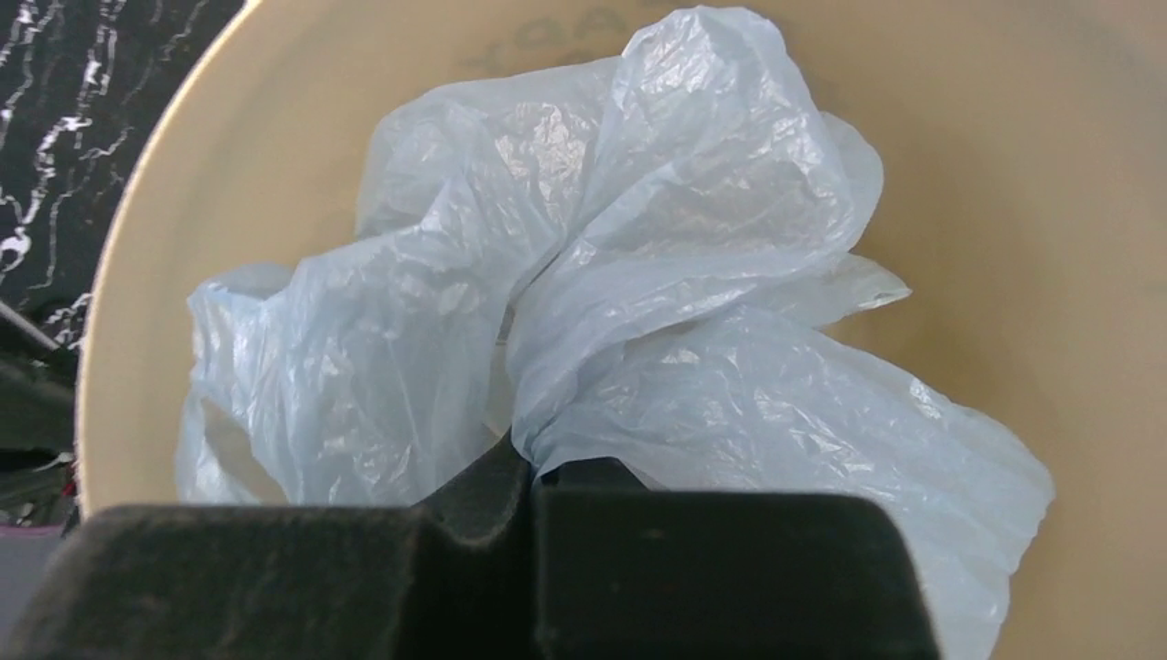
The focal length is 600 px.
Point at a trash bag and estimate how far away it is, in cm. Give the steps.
Location: (735, 404)
Edges: (603, 367), (1019, 556)
Apparent span = sqrt((1019 - 603)**2 + (556 - 367)**2) = 457 px
True span ~ 9.9 cm
Distance = focal length * true span / apparent span = 600 * 9.9 / 457 = 13.0 cm
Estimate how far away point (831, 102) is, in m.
0.16
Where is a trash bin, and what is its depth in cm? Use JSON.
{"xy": [1002, 95], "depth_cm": 12.7}
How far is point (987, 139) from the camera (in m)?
0.14
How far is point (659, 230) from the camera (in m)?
0.13
